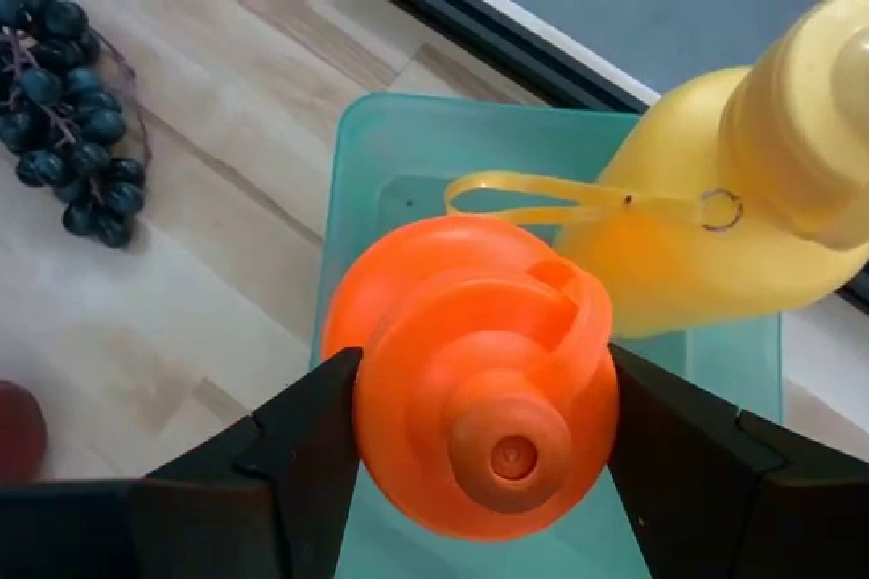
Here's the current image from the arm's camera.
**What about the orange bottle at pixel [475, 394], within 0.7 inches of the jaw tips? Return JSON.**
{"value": false}

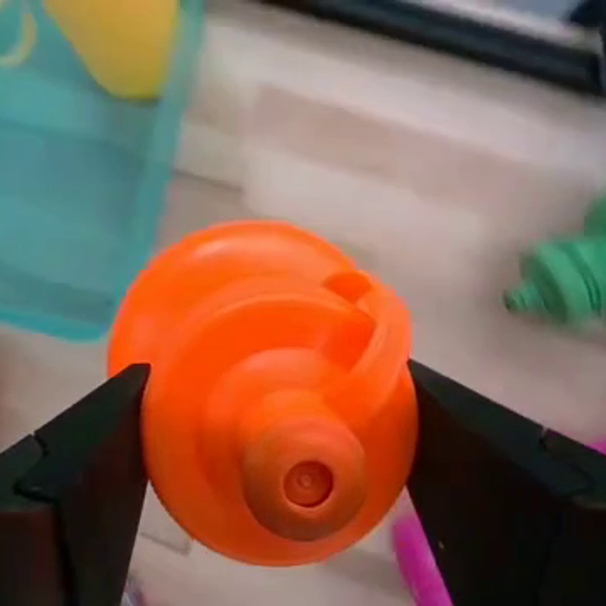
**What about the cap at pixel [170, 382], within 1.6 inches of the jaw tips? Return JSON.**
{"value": true}

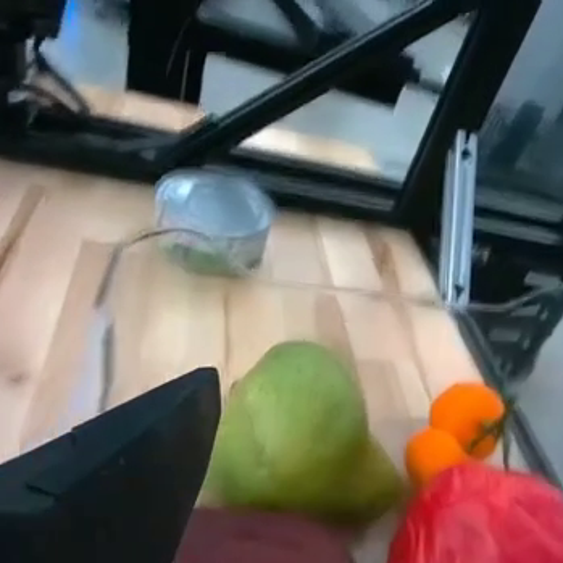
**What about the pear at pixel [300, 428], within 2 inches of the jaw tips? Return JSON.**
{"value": false}

